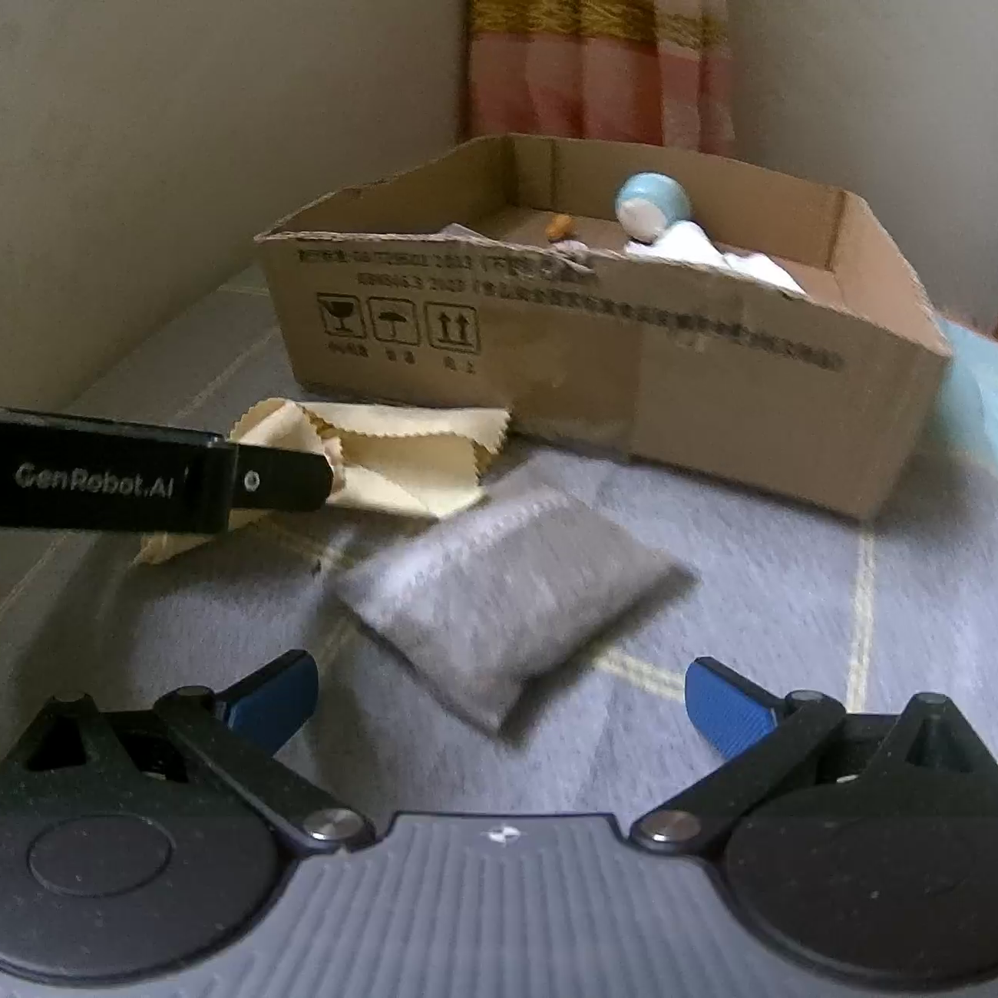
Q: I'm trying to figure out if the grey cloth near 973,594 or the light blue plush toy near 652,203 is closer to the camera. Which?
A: grey cloth
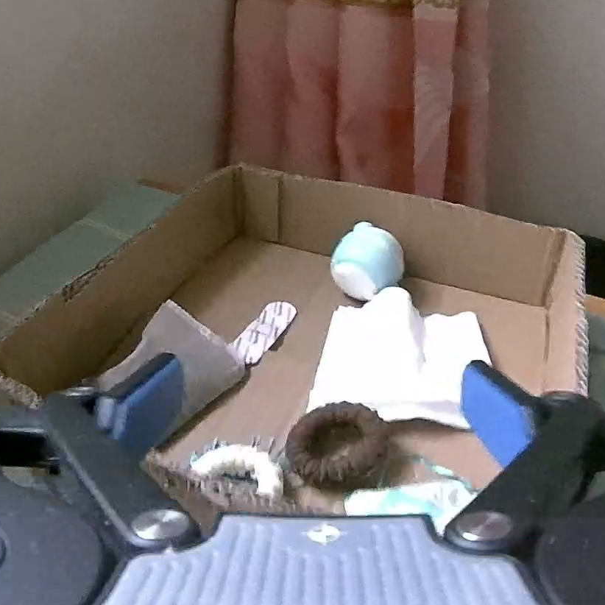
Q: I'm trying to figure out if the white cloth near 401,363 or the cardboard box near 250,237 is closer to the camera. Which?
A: white cloth
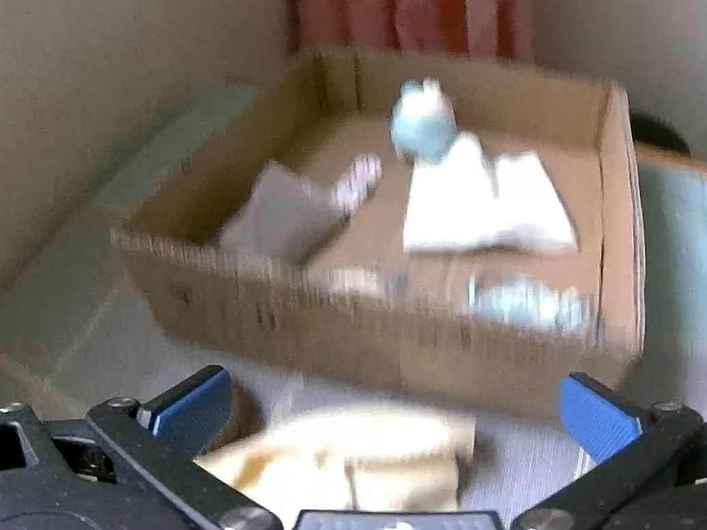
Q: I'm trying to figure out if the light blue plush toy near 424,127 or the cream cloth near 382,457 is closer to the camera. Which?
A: cream cloth
